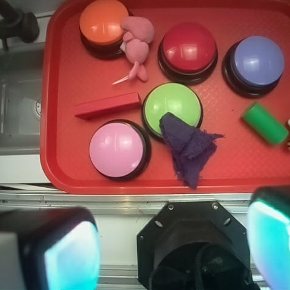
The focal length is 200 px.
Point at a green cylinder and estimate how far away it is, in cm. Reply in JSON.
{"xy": [264, 122], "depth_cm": 26.6}
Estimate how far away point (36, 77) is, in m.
0.303
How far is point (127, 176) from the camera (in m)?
0.271
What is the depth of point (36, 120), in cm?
30.1
